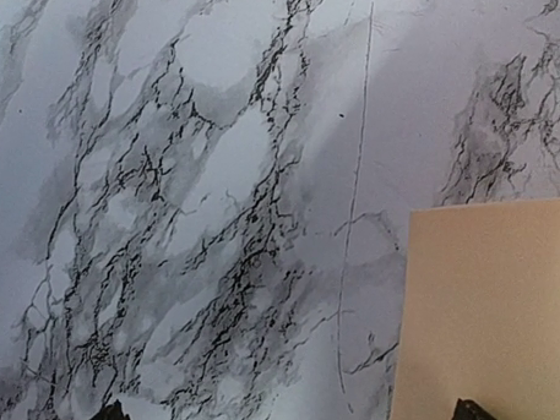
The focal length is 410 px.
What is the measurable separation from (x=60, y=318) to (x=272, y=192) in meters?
0.115

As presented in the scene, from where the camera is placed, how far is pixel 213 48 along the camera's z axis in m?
0.188

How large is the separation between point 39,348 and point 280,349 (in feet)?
0.380

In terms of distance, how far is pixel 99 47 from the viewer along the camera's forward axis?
0.621 feet

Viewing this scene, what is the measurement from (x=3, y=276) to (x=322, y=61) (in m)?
0.189

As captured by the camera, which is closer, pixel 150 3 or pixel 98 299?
pixel 98 299

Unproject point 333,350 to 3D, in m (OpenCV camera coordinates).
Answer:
(0.023, 0.060, 0.168)

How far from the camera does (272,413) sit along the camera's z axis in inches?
6.47

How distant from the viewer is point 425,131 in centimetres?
18.1

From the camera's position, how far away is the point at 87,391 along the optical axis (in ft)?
0.544

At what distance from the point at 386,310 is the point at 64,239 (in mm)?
150

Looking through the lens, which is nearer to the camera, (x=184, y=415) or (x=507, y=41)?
(x=184, y=415)

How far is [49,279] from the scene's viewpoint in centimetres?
17.3

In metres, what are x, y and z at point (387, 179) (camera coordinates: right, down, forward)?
(0.047, -0.014, 0.178)

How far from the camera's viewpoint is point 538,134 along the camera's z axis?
18.1cm

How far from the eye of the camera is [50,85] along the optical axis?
18.7 centimetres

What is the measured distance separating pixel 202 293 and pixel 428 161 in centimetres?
11.6

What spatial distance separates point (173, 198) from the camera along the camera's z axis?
178 millimetres

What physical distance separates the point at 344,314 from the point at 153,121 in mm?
121

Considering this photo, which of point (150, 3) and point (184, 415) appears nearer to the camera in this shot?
point (184, 415)

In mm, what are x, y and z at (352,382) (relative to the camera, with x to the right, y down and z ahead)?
(31, 74, 166)
